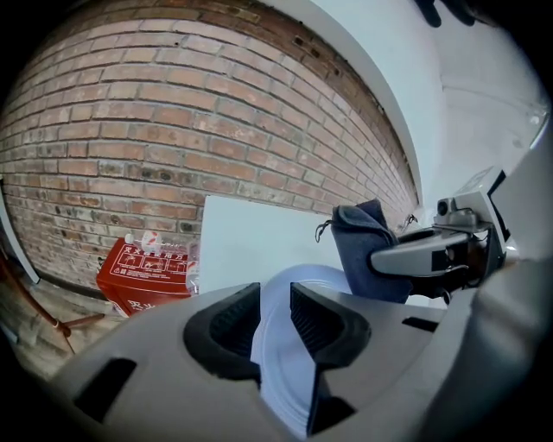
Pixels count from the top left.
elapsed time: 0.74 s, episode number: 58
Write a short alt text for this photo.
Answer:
A fisheye view from a gripper above a white surface, with another gripper holding a dark blue item near a brick wall.
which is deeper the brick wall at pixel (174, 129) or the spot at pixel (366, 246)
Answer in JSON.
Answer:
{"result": "brick wall"}
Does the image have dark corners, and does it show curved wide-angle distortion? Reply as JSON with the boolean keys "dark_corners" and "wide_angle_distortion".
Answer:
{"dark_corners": true, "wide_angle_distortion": true}
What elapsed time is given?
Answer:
The elapsed time given is 0.74 s.
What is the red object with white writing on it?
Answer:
A red box
